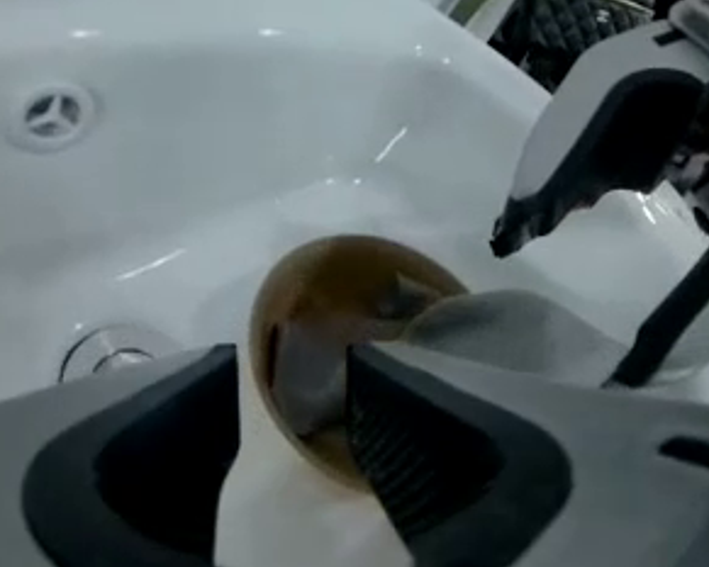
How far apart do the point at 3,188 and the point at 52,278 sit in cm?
5.9

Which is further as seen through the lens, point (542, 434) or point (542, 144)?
point (542, 144)

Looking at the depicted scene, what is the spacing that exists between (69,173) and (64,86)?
3.8cm

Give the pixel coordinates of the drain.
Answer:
[103, 351]

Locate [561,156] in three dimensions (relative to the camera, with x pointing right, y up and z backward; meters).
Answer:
(0.074, 0.040, -0.118)

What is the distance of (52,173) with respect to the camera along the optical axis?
10.6 centimetres

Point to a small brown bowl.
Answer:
[335, 283]

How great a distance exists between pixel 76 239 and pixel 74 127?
59 millimetres

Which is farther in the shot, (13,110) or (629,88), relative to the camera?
(629,88)

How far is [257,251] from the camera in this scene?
0.218 meters

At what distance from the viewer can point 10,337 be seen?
12.9cm

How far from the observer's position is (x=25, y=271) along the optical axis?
0.425ft

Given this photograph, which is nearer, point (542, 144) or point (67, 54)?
point (67, 54)

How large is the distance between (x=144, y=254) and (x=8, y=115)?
10.4 cm

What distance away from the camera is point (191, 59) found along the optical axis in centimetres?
11.6

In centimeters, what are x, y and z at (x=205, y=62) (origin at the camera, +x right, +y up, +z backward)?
(-6.0, 8.8, -12.2)

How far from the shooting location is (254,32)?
132 millimetres

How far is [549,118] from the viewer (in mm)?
125

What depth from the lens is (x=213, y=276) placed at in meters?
0.198
